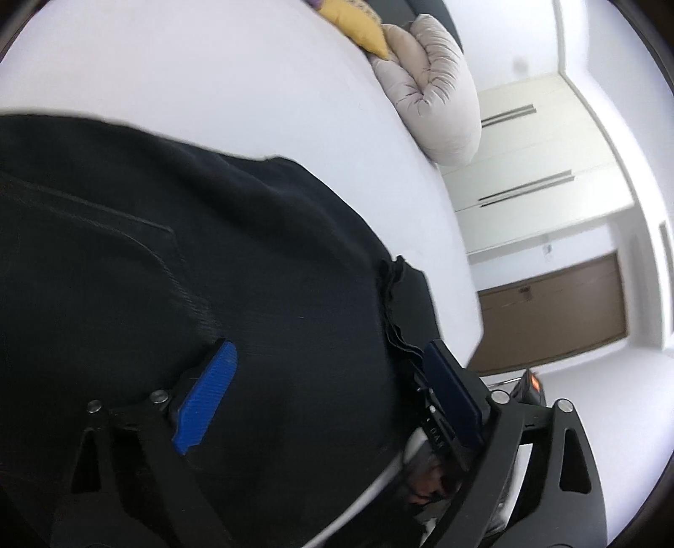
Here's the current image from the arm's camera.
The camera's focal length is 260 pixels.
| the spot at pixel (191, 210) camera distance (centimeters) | 15 |
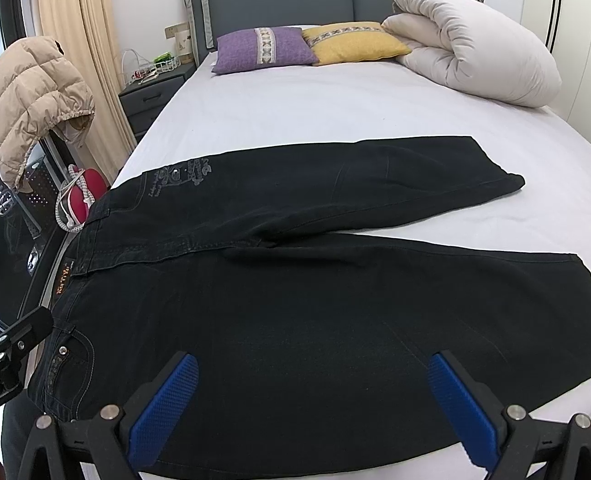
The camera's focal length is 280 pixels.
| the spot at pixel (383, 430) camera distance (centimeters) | 17 |
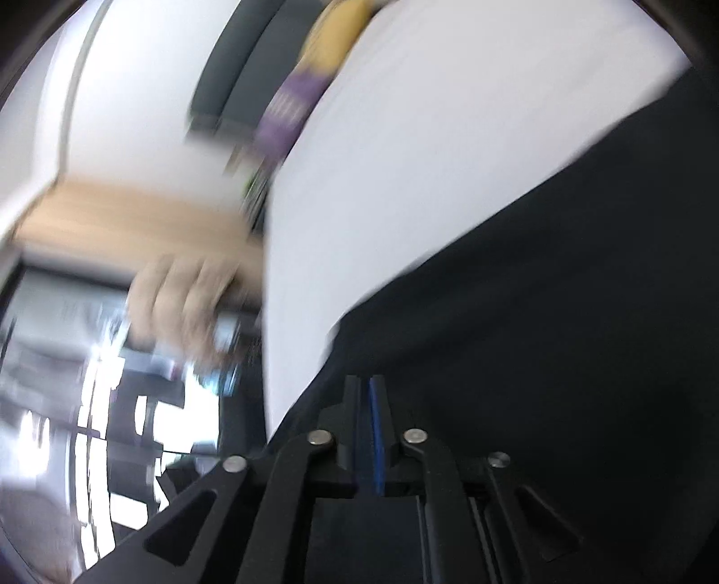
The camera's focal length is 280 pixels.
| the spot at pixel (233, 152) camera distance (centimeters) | 158 |
